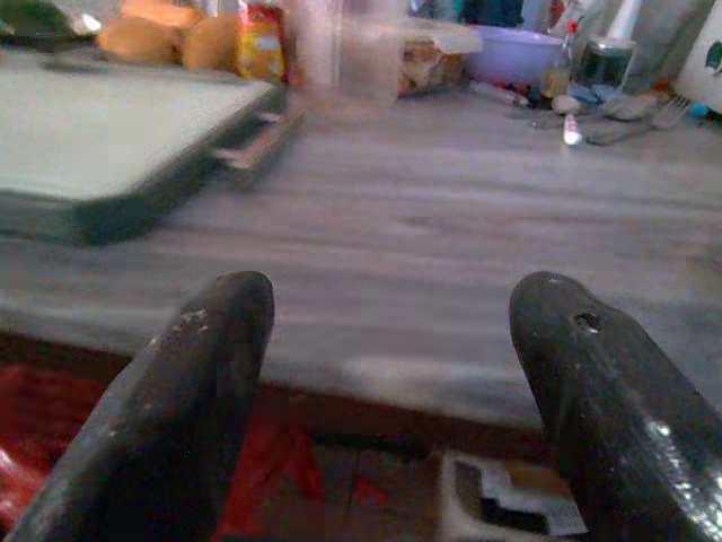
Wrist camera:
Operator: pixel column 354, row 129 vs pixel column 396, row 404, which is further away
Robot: pixel column 354, row 129
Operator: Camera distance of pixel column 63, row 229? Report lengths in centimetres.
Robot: roughly 20.5 cm
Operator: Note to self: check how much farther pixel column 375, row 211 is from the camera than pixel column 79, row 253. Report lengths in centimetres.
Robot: roughly 5.9 cm
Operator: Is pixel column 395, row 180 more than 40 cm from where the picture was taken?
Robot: nope
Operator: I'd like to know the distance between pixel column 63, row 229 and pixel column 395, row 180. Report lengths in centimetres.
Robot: roughly 18.9 cm
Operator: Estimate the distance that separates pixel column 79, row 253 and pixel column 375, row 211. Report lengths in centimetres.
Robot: roughly 14.9 cm
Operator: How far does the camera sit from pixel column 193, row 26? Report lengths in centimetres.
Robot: roughly 44.5 cm
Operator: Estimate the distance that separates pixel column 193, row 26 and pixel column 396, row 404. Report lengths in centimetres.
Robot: roughly 43.6 cm
